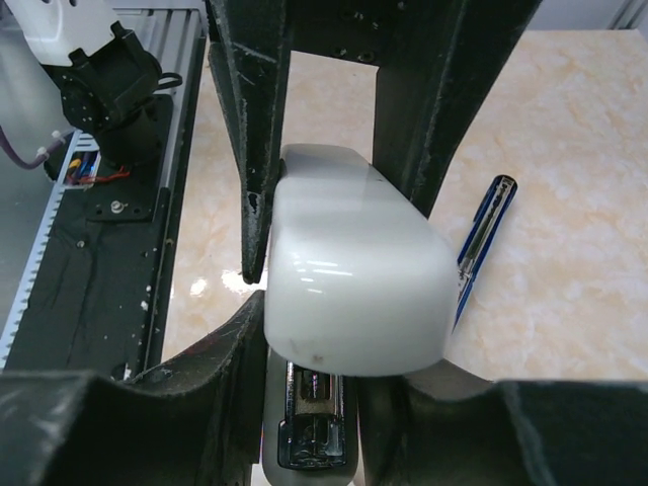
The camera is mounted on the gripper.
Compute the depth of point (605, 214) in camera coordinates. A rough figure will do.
The camera is 0.46 metres from point (605, 214).
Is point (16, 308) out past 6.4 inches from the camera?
Yes.
